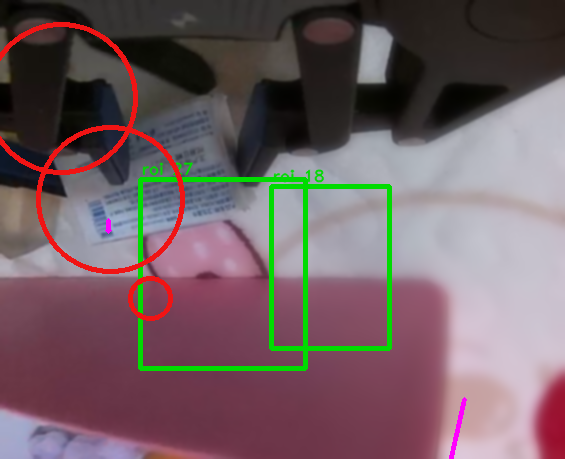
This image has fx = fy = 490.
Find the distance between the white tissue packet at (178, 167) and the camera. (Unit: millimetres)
About 155 mm.
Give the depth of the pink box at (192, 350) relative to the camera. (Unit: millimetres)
About 158 mm.
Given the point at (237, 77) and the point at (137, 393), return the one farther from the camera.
The point at (237, 77).
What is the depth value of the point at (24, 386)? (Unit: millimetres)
About 145 mm.
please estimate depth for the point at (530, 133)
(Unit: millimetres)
About 156 mm.
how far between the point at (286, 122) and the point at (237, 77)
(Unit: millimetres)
About 90 mm.
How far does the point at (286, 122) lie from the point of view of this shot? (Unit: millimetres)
About 105 mm.
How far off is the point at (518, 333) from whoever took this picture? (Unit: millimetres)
About 184 mm.
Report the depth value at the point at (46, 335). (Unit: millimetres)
About 183 mm.
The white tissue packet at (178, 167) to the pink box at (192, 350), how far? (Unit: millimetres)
About 61 mm.
